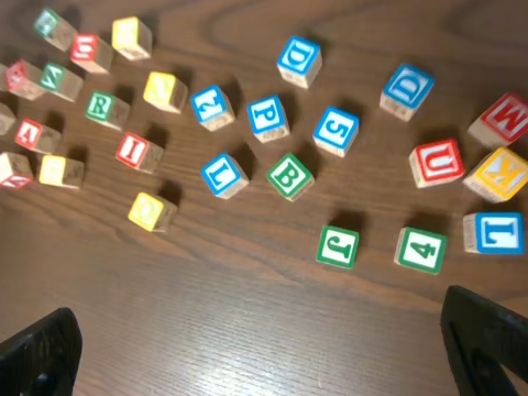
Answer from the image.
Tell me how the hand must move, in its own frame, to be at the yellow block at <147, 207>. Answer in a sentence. Move the gripper 3.9 inches left, 3.2 inches down and 9.4 inches forward.
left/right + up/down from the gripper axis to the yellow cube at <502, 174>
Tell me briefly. Move 7.5 inches right and 1.0 inches down.
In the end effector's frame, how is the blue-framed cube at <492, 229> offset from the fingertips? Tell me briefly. Shift 7.1 inches right, 2.4 inches down and 6.3 inches forward.
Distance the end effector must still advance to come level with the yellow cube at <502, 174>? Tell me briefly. Approx. 7.0 inches.
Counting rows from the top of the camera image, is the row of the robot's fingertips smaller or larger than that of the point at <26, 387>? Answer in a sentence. The row number is smaller for the robot's fingertips.
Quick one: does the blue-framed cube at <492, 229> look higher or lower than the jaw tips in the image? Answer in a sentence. The blue-framed cube at <492, 229> is higher in the image.
